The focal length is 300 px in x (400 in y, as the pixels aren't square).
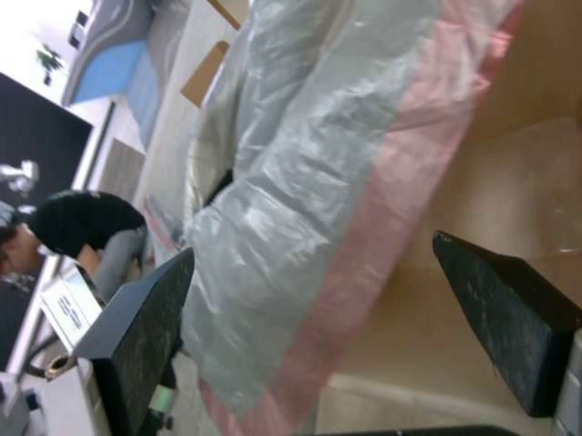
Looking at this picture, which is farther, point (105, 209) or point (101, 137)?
point (101, 137)

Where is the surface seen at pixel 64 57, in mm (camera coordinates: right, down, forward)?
(-3392, -1802, 4363)

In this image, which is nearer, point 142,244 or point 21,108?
point 142,244

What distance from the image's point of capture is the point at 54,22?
4.23m

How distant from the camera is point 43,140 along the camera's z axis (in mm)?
4280

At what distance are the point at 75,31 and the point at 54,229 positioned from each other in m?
4.18

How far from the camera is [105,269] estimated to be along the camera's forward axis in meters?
1.51

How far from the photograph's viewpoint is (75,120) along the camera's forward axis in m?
4.53

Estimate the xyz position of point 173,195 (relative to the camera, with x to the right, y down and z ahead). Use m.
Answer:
(-0.675, -0.099, 1.672)

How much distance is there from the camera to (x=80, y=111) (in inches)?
180.35

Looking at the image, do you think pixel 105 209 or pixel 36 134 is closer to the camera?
pixel 105 209

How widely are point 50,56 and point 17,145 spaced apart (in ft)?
3.48

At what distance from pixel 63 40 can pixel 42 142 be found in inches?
45.75

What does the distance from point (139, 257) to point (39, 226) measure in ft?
1.49

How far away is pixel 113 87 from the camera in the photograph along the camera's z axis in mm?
4625

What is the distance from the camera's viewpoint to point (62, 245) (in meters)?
1.47

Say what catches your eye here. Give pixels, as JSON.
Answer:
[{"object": "bag", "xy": [364, 243]}]

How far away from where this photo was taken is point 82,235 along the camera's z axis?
4.986ft
